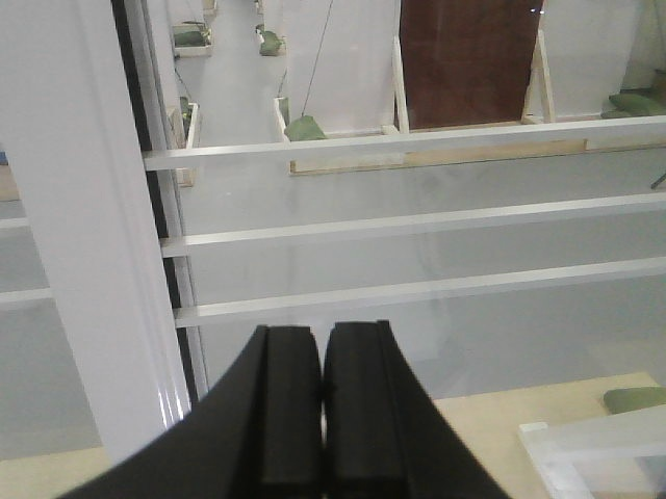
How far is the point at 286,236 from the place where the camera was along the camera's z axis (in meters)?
0.40

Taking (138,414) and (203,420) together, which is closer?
(203,420)

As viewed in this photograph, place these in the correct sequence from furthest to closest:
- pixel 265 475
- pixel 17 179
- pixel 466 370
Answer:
pixel 466 370, pixel 17 179, pixel 265 475

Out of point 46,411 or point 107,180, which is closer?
point 107,180

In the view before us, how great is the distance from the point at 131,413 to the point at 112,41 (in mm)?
279

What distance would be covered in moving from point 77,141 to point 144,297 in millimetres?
112

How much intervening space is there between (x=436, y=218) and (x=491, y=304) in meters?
0.10

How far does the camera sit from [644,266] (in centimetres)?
41.2

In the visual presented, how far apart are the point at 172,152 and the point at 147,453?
299 millimetres

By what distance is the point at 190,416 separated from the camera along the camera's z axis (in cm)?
8.4

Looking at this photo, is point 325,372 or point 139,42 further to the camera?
point 139,42

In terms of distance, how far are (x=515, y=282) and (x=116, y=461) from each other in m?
0.35

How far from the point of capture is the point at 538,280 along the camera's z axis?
1.313 ft

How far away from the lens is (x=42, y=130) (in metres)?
0.31

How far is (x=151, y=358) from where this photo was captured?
381mm

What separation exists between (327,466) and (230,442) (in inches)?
0.58

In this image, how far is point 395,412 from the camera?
0.09m

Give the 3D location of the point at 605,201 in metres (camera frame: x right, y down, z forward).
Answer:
(0.204, -0.019, 0.376)

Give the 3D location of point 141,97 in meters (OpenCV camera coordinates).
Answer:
(-0.115, -0.082, 0.327)

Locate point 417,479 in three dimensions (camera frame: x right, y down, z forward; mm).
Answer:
(13, 34, 69)

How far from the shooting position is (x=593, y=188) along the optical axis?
379mm

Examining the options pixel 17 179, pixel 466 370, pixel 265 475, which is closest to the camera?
pixel 265 475

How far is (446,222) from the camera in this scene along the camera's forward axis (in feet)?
1.22
